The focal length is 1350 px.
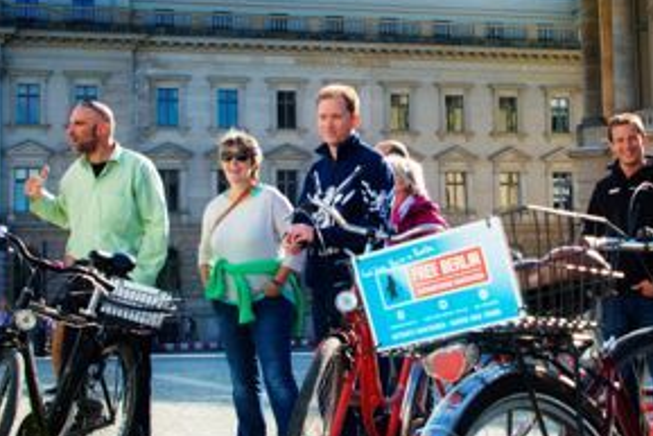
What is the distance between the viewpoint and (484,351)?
13.1ft

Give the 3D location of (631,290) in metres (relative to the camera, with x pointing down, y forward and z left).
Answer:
(0.44, 8.26, -1.87)

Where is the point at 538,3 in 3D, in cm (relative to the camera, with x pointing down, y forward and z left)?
(-1227, 7643, -1214)

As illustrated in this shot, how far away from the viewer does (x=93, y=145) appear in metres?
9.03

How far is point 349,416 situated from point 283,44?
210 ft

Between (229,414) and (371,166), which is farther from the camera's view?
(229,414)

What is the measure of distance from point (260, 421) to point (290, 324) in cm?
87

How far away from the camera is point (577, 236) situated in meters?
4.24

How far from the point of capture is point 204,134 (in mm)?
69060

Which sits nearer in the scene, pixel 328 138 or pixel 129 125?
pixel 328 138

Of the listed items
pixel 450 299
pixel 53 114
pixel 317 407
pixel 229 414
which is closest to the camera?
pixel 450 299

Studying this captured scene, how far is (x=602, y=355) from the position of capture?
434 centimetres

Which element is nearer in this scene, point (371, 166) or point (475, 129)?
point (371, 166)

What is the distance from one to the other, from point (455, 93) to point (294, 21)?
374 inches

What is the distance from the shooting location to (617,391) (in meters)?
4.19

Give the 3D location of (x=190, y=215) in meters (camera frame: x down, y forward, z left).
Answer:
(-0.13, 67.84, 6.70)

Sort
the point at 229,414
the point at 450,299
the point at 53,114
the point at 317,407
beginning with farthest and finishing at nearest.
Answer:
the point at 53,114
the point at 229,414
the point at 317,407
the point at 450,299

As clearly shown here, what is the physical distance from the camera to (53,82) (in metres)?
67.2

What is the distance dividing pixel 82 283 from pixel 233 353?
1.39 metres

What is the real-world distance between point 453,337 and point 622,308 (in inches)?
191

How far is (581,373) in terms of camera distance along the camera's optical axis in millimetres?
4238

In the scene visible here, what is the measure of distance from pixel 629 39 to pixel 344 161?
3971cm

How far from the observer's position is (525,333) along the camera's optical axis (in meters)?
3.98
